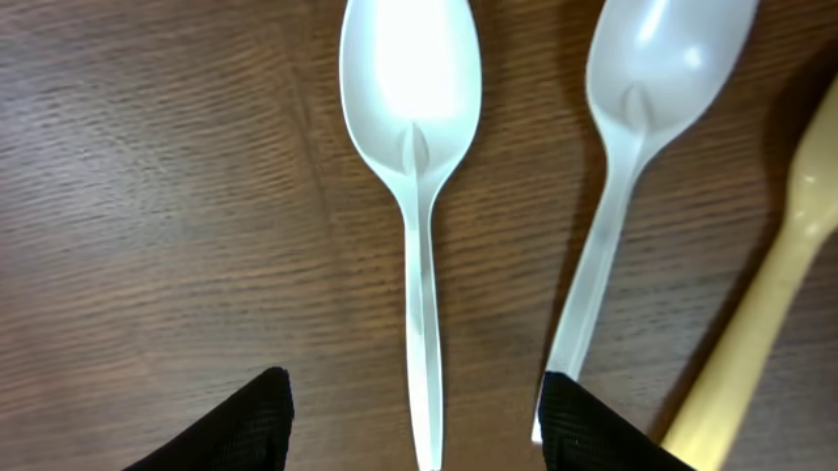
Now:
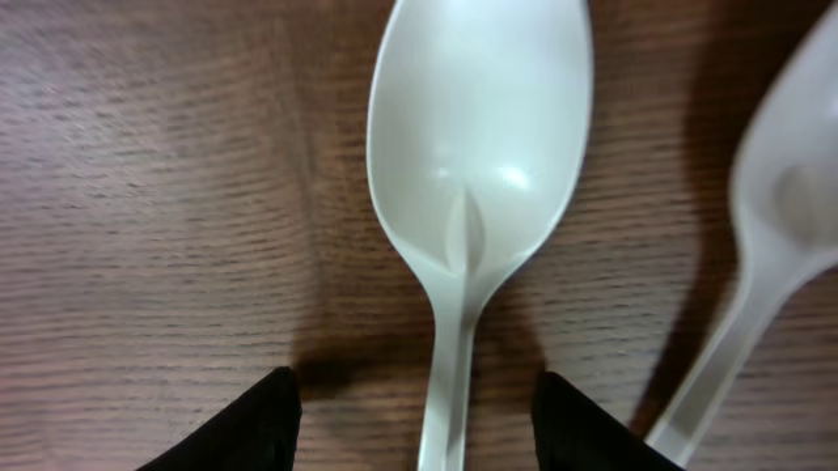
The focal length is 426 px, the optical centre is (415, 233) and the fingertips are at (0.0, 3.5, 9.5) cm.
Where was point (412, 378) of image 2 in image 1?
[395, 268]
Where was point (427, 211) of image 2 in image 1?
[387, 138]
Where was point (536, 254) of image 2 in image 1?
[465, 161]
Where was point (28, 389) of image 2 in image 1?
[124, 307]
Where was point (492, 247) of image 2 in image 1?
[434, 158]
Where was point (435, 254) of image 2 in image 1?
[395, 166]
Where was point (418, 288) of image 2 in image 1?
[390, 197]
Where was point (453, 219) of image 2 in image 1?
[406, 142]
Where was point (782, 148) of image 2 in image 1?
[612, 63]
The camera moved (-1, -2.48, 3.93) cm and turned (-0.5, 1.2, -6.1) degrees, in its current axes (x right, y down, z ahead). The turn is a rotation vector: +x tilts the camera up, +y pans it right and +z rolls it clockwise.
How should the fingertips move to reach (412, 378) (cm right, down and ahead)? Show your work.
In image 1: (395, 268)
Lens distortion: small
With the camera's turn undone = (395, 268) rotated by (0.5, -1.2, 6.1) degrees = (383, 262)
Shift in y = 262 - 378 = -116 px
Pixels from centre = 262 - 233 = 29 px
Depth = (focal length · move down - pixels from centre · move ahead) / shift = (426 · (-2.48) - 29 · 3.93) / (-116) = (-1056.48 - 113.97) / (-116) = -1170.45 / (-116) = 10.1 cm
Right of the camera = (x - centre x) · depth / focal length = (412 - 415) · 10.1 / 426 = -0.1 cm
Down from the camera = (y - centre y) · depth / focal length = (378 - 233) · 10.1 / 426 = 3.4 cm
Offset = (right, down, depth) - fingertips = (-0.1, 3.4, 10.1) - (0.0, 3.5, 9.5) = (-0.1, -0.1, 0.6) cm
Would closing now pinch that exact spot? maybe
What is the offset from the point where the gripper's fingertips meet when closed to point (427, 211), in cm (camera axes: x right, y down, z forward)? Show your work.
In image 1: (387, 138)
Lens distortion: small
With the camera's turn undone = (387, 138) rotated by (0.5, -1.2, 6.1) degrees = (388, 131)
Shift in y = 131 - 211 = -80 px
Pixels from centre = 131 - 233 = -102 px
Depth = (focal length · move down - pixels from centre · move ahead) / shift = (426 · (-2.48) - (-102) · 3.93) / (-80) = (-1056.48 - (-400.86)) / (-80) = -655.62 / (-80) = 8.2 cm
Right of the camera = (x - centre x) · depth / focal length = (427 - 415) · 8.2 / 426 = 0.2 cm
Down from the camera = (y - centre y) · depth / focal length = (211 - 233) · 8.2 / 426 = -0.4 cm
Offset = (right, down, depth) - fingertips = (0.2, -0.4, 8.2) - (0.0, 3.5, 9.5) = (0.2, -3.9, -1.3) cm
Would closing now pinch that exact spot? no
